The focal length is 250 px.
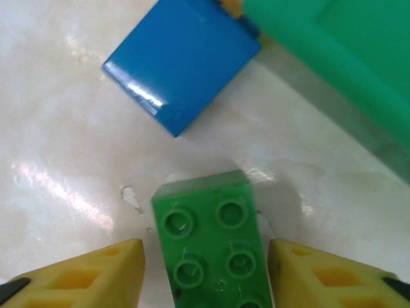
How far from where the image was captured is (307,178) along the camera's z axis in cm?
9.5

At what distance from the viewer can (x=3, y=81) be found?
92 millimetres

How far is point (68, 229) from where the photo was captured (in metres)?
0.098

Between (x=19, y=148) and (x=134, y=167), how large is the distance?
0.147ft

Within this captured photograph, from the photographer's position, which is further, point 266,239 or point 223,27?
point 266,239

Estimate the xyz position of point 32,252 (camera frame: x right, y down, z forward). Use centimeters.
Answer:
(-6.9, 3.8, 10.0)

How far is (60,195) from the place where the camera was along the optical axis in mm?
97

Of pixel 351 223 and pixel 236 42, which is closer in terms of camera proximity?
pixel 236 42

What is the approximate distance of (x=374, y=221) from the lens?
9.7 centimetres

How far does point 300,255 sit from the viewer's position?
7.6cm

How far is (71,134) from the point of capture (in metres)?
0.094

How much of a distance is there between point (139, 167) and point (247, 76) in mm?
52

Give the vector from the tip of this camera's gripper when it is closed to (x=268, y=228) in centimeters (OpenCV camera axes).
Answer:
(2.4, -0.8, 0.4)

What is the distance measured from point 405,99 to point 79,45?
0.330ft

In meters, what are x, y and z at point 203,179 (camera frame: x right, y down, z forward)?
(0.000, 0.008, 0.090)

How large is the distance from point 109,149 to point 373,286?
90 mm

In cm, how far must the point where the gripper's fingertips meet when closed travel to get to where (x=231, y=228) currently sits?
2.5

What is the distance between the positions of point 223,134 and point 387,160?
62mm

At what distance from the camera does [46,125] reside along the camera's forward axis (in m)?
0.094

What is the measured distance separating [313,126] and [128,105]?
68 millimetres

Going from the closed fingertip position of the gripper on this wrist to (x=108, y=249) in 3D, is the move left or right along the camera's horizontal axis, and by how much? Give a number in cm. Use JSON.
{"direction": "left", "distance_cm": 3.1}

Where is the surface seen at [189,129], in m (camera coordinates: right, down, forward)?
(-0.006, -0.010, 0.093)

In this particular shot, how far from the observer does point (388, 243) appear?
9.8 centimetres

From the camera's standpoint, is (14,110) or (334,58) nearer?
(334,58)
